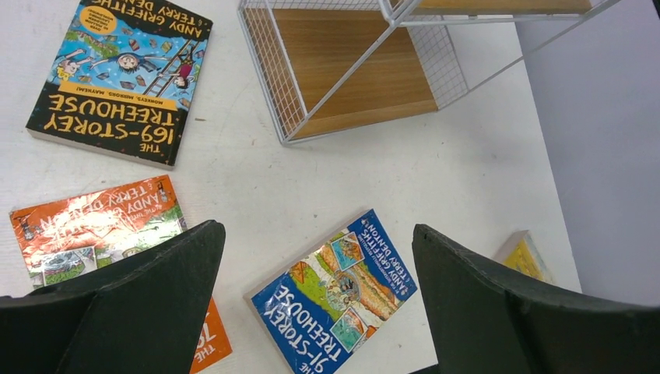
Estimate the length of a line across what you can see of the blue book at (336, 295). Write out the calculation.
Real size: about 12.8 cm
Opposite edges: (307, 255), (367, 339)
Size in pixels = sqrt((367 - 307)^2 + (339 - 255)^2) = 103 px
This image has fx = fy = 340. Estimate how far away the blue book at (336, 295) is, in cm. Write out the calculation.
Depth = focal length * real size / size in pixels = 340 * 12.8 / 103 = 42.3 cm
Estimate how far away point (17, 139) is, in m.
0.319
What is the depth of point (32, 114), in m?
0.310
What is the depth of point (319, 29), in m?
0.502
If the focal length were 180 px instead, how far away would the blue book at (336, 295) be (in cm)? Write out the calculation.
Depth = focal length * real size / size in pixels = 180 * 12.8 / 103 = 22.4 cm
